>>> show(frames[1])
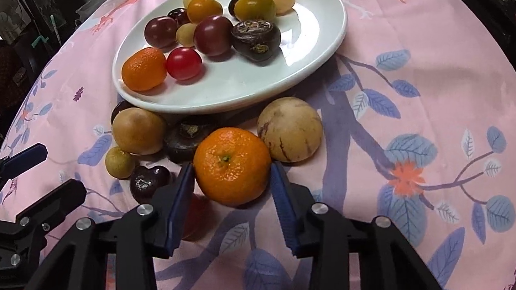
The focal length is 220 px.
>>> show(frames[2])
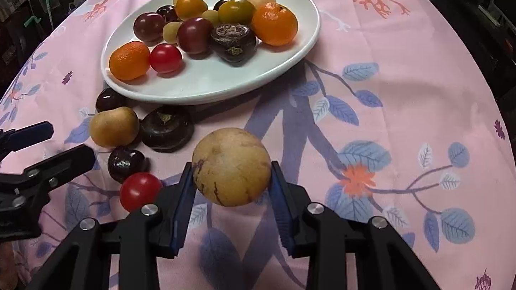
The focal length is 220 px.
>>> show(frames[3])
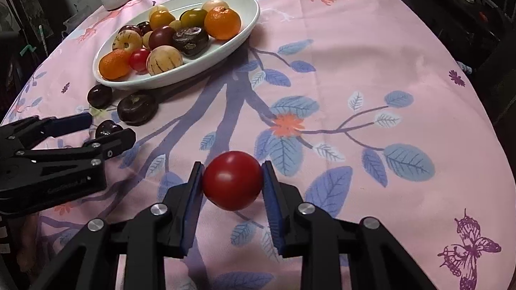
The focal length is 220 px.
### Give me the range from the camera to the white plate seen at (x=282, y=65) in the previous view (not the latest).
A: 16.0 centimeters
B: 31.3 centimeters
A

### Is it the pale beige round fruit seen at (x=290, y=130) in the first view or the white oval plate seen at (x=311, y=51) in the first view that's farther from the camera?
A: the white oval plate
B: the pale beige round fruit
A

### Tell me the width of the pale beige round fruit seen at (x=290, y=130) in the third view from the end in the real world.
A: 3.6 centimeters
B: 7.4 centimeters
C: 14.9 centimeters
A

